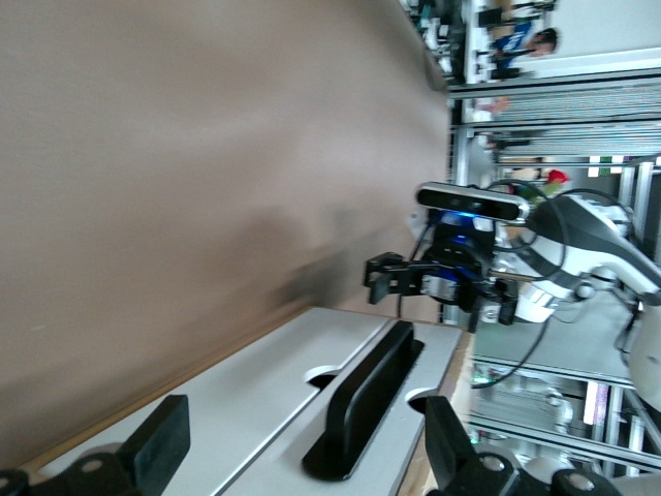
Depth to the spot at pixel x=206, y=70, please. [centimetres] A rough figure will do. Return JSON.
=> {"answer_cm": 33}
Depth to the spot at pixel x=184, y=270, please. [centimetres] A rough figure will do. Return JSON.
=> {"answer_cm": 33}
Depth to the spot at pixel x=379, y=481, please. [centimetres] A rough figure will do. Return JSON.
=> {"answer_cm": 21}
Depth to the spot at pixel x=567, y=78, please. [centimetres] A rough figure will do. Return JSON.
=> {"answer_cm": 120}
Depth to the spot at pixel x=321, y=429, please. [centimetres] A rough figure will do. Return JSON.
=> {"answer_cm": 26}
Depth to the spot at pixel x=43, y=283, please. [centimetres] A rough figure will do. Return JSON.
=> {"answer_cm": 23}
